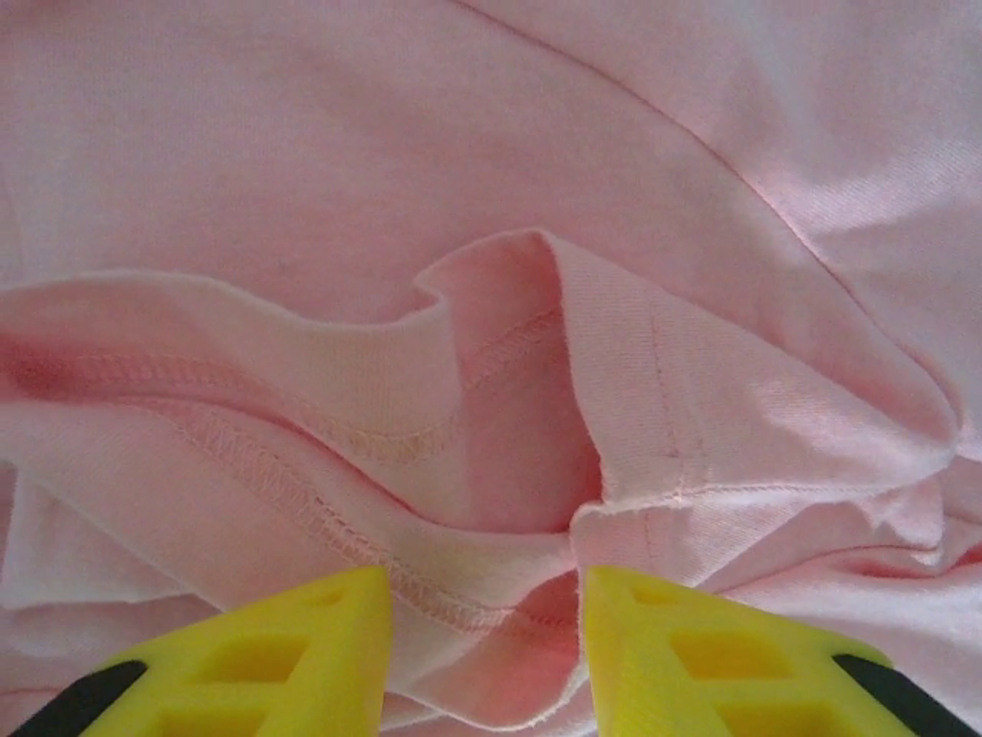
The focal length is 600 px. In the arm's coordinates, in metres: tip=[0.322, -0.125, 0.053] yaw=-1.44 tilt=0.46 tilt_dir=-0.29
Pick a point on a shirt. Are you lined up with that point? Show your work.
Shirt: pixel (459, 185)
Where the gripper would land: (473, 572)
Gap right in the picture ≈ -0.001 m
Gap up in the picture ≈ 0.068 m
Picture right, in the arm's axes = (cos(yaw), sin(yaw)) = (cos(-1.44), sin(-1.44)) = (0.130, -0.991)
Picture up, in the arm's axes = (-sin(yaw), cos(yaw)) = (0.991, 0.130)
Move = gap right * picture right + gap up * picture up = -0.001 * (0.130, -0.991) + 0.068 * (0.991, 0.130) = (0.067, 0.010) m
Target = tip + move = (0.322, -0.125) + (0.067, 0.010) = (0.389, -0.115) m
Distance to move = sqrt(0.067^2 + 0.010^2) = 0.068 m
Lined up (within 0.02 m)? 0.068 >= 0.02, so no
